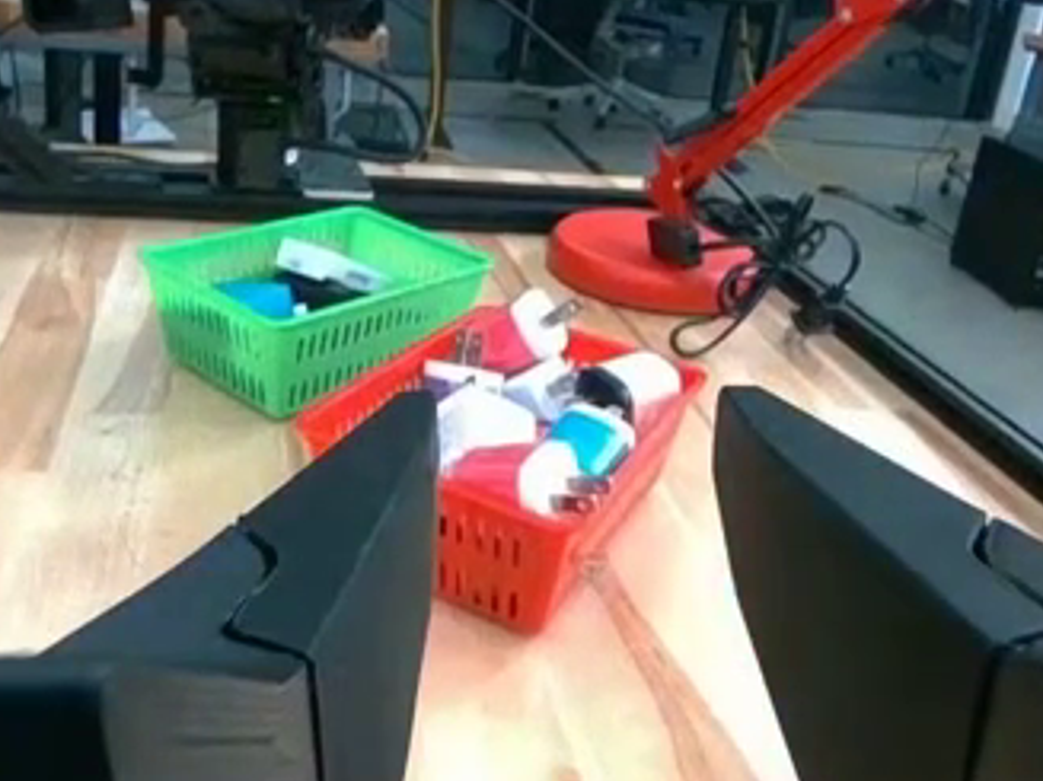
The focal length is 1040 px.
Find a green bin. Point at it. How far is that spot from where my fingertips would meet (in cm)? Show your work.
Where the fingertips would meet: pixel (607, 453), depth ≈ 10.9 cm
Green bin: pixel (275, 361), depth ≈ 47.6 cm
Ahead = object depth − fingertip depth = 47.6 − 10.9 = 36.7 cm
Right of the fingertips ≈ -11.6 cm
Down from the fingertips ≈ 2.1 cm
Distance = √(ahead² + right² + down²) = √(36.7² + (-11.6)² + 2.1²) = 38.5 cm
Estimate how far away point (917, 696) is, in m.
0.067
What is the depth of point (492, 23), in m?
4.905
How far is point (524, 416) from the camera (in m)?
0.398
